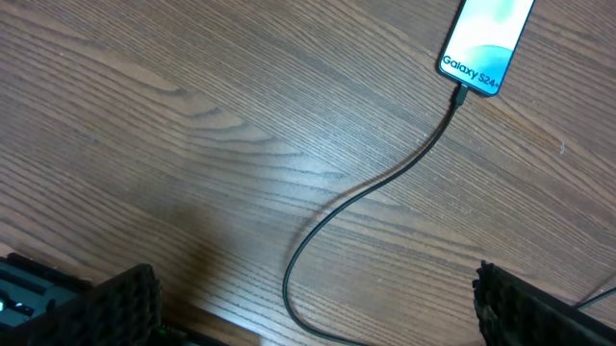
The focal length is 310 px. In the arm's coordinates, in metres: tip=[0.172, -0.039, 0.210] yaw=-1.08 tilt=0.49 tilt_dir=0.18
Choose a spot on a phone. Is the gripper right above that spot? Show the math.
Phone: pixel (484, 37)
Going straight down, the gripper lands at: (270, 208)
Offset right in the picture ≈ 0.227 m
Offset up in the picture ≈ 0.186 m
Picture right, in the arm's axes = (cos(yaw), sin(yaw)) = (cos(-1.08), sin(-1.08)) = (0.471, -0.882)
Picture up, in the arm's axes = (-sin(yaw), cos(yaw)) = (0.882, 0.471)
Move = offset right · picture right + offset up · picture up = 0.227 · (0.471, -0.882) + 0.186 · (0.882, 0.471) = (0.271, -0.113) m
New position = tip + move = (0.172, -0.039) + (0.271, -0.113) = (0.443, -0.152) m
Distance to move = √(0.271² + (-0.113)²) = 0.294 m
Lined up (within 0.02 m)? 0.294 ≥ 0.02, so no
